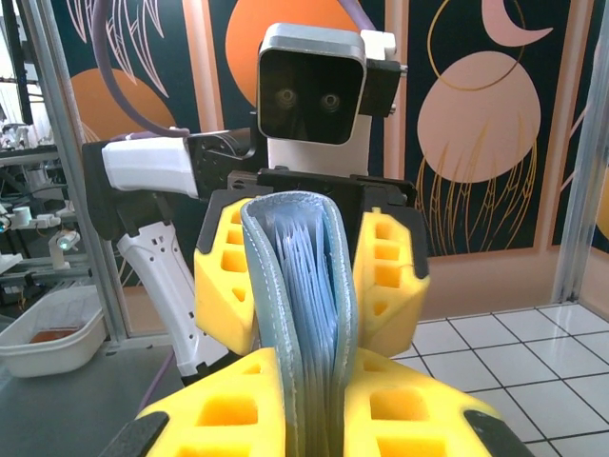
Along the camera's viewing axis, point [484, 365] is 25.8 in out.
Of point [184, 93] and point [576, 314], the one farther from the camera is point [576, 314].
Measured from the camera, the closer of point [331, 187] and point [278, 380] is point [278, 380].
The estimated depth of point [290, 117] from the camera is 6.6 in.
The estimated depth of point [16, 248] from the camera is 45.9 in.
